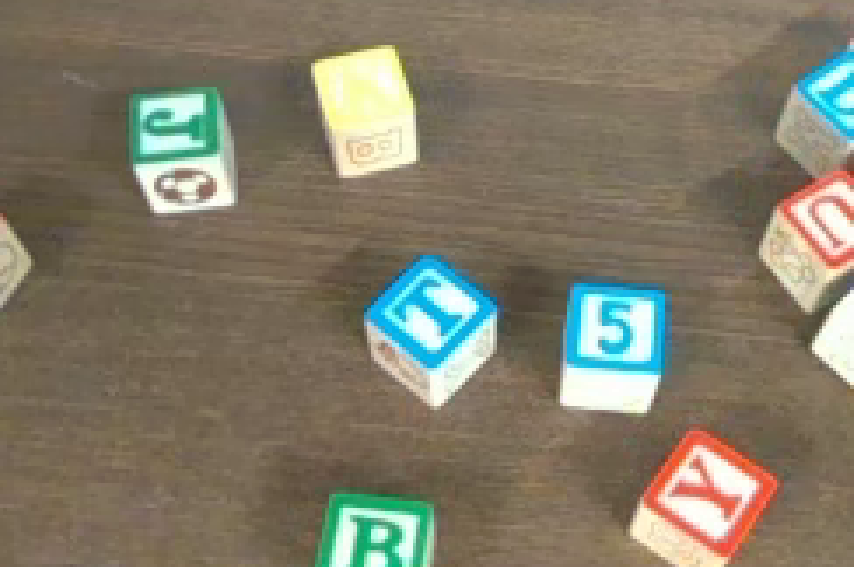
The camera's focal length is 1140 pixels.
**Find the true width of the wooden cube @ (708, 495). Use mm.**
Maybe 29 millimetres.

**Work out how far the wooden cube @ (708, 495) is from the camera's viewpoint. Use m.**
Looks like 0.333 metres.

